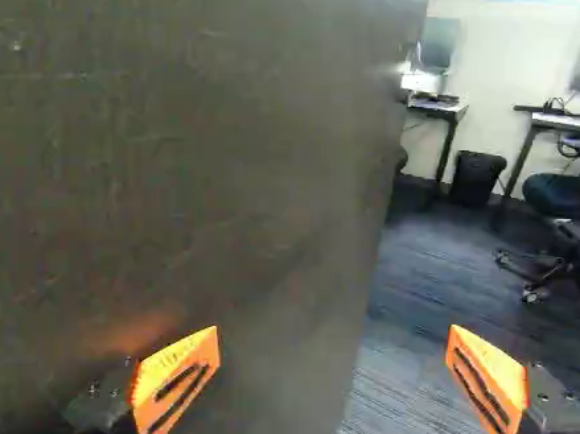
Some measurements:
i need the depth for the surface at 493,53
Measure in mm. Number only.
2326
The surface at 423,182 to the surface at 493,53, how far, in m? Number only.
1.069
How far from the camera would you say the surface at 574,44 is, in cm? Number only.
204.9
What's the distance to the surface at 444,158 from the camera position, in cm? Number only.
263.0
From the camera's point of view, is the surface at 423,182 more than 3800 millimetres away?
nope
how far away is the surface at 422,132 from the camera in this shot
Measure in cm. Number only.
280.7
